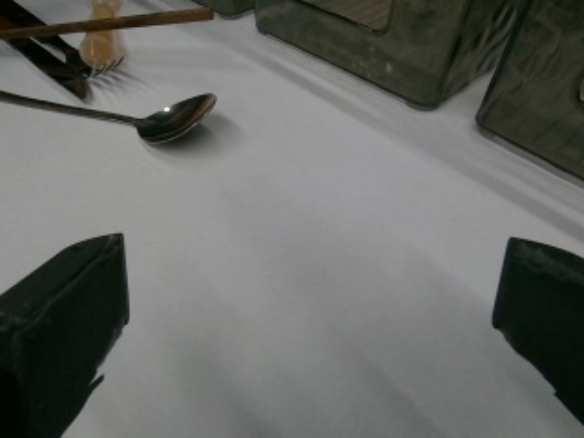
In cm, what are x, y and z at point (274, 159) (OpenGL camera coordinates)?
(-0.9, 2.9, -19.5)

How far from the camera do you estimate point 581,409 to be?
0.075 m

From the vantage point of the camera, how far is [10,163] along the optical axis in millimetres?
195

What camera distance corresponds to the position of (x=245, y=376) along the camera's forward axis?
0.416 ft

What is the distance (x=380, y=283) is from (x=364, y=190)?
0.159 feet

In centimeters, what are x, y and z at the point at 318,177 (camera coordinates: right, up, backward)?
(1.2, 1.9, -18.7)

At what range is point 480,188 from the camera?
18.1 cm

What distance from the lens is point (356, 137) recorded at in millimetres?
205

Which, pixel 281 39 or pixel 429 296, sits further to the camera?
pixel 281 39

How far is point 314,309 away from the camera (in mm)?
143

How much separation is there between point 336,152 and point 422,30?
0.236 ft

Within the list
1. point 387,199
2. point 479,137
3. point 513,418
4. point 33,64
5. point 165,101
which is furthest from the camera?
point 33,64

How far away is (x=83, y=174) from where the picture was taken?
0.189 metres

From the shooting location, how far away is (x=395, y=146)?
200mm

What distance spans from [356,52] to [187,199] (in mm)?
132

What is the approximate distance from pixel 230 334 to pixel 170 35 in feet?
0.784

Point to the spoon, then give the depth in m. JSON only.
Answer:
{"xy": [157, 117], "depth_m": 0.205}

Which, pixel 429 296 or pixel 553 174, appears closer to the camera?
pixel 429 296
